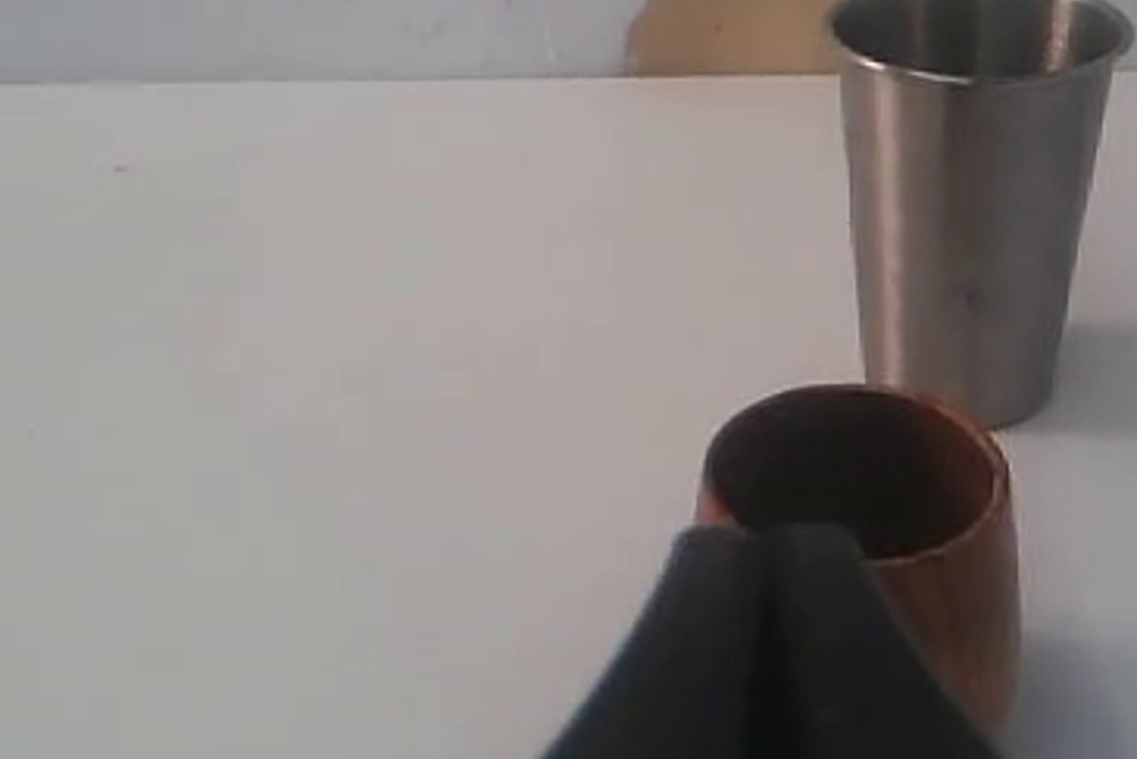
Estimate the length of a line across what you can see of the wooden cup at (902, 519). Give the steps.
Physical span ~ 7.4 cm
Edge pixels: (751, 407), (1020, 606)
Span in the image = sqrt((1020 - 751)**2 + (606 - 407)**2) = 335 px
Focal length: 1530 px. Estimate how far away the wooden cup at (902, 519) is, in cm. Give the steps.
Depth = focal length * physical span / span in the image = 1530 * 7.4 / 335 = 33.8 cm
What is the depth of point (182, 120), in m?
0.707
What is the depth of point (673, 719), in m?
0.086
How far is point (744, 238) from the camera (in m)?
0.593
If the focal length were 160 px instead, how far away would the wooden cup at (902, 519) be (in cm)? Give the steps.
Depth = focal length * physical span / span in the image = 160 * 7.4 / 335 = 3.5 cm
